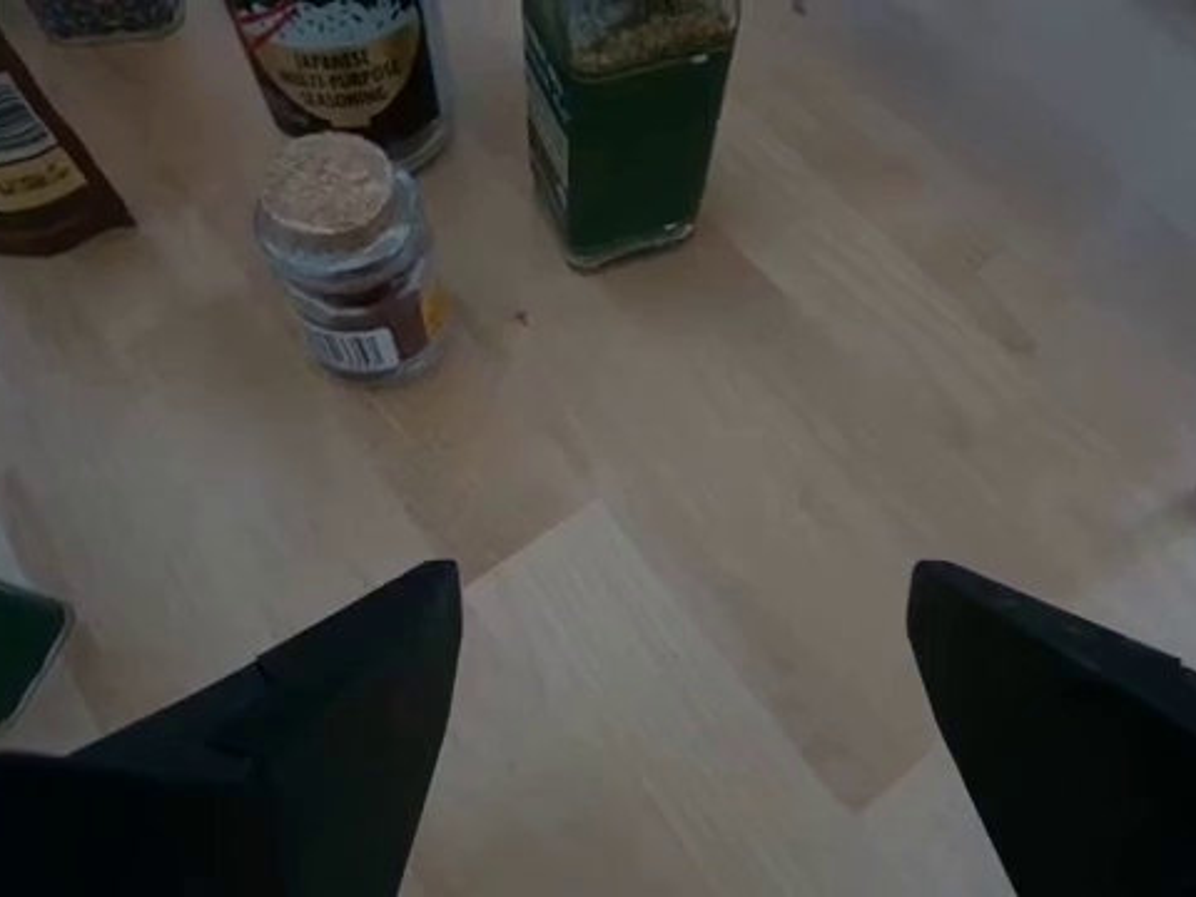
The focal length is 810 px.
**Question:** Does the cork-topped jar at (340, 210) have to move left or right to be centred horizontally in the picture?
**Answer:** right

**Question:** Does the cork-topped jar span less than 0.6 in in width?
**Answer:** no

